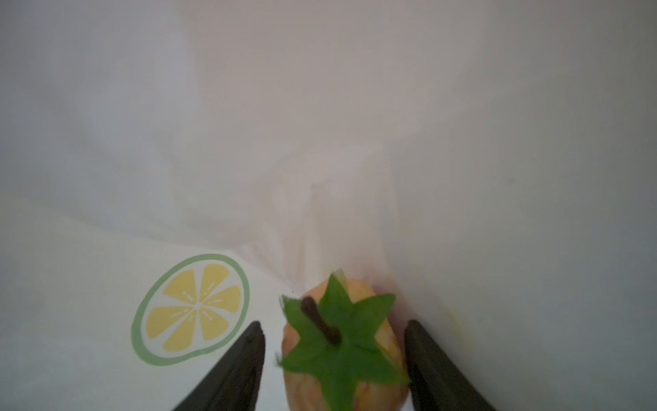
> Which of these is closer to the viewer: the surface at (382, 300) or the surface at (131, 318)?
The surface at (382, 300).
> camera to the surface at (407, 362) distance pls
8.9 cm.
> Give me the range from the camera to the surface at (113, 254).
22.0 cm.
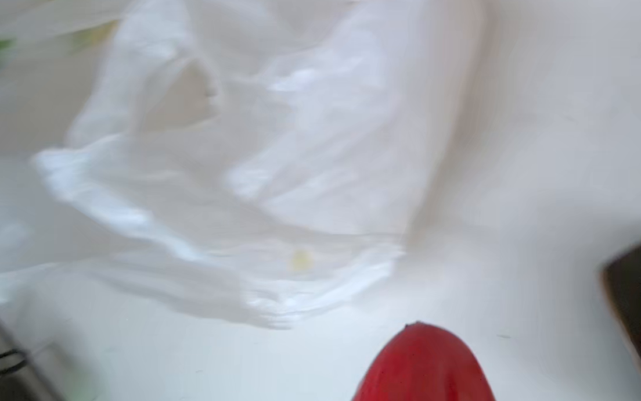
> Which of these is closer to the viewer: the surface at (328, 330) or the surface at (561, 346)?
The surface at (561, 346).
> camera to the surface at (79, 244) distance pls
23.8 cm.
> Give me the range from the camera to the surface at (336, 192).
21.7 cm.
